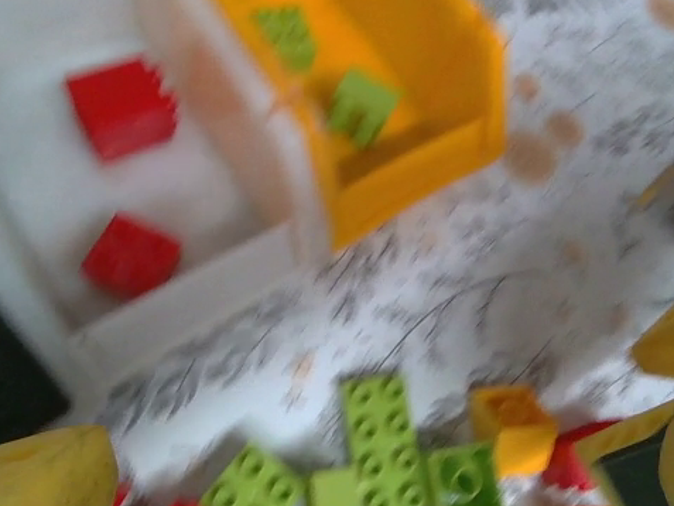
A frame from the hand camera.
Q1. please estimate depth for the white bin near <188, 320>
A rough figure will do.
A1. 0.23 metres, roughly.

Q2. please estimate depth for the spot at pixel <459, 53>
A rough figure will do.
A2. 0.28 metres, roughly.

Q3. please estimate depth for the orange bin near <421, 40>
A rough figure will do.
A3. 0.30 metres, roughly.

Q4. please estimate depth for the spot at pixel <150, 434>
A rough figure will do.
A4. 0.25 metres, roughly.

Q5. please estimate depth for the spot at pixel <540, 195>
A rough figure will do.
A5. 0.33 metres, roughly.

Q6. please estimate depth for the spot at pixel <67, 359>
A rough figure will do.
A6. 0.21 metres, roughly.

